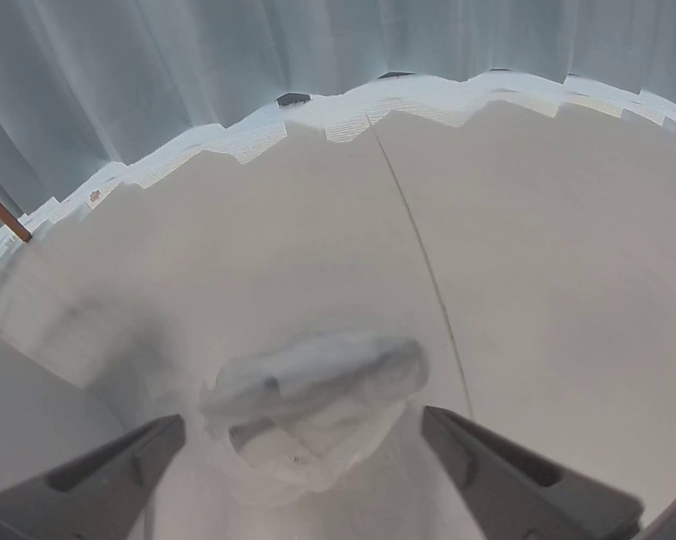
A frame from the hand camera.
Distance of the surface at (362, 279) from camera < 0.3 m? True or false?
True.

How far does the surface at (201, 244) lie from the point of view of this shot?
24.2 cm.

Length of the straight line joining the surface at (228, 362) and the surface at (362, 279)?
10.6 cm.

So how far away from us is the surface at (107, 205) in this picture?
36.7 cm.

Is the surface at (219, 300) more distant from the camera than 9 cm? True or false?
True.

